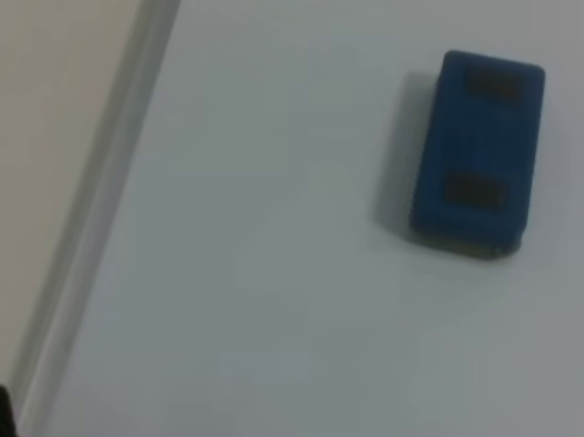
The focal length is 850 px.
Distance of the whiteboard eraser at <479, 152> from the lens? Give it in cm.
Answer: In this image, the depth of the whiteboard eraser at <479, 152> is roughly 40.3 centimeters.
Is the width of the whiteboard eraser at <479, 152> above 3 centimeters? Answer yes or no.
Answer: yes
